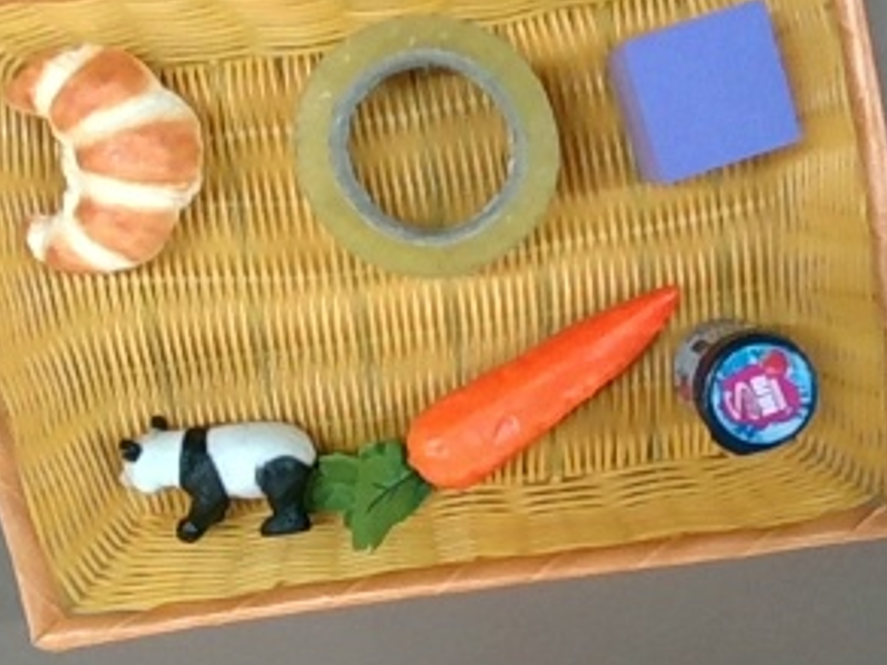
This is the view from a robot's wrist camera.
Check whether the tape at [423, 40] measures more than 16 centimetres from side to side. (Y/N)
N.
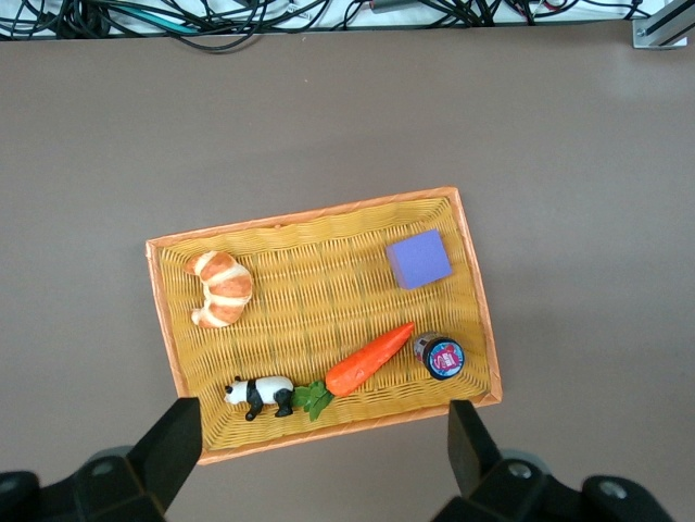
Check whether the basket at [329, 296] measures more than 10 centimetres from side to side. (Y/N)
Y.
